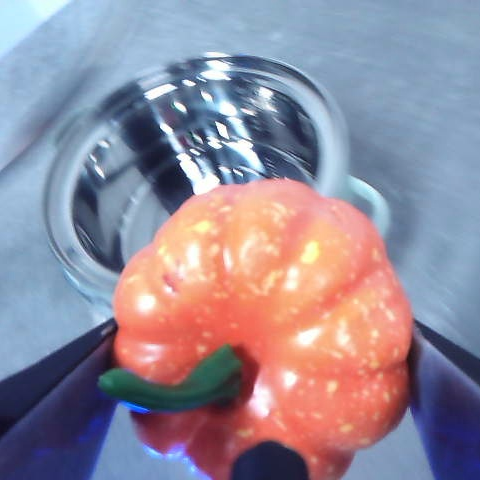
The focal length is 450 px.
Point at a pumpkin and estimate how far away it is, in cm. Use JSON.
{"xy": [270, 320], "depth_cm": 9.4}
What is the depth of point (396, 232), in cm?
43.2
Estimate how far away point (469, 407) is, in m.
0.079
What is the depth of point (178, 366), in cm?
9.5
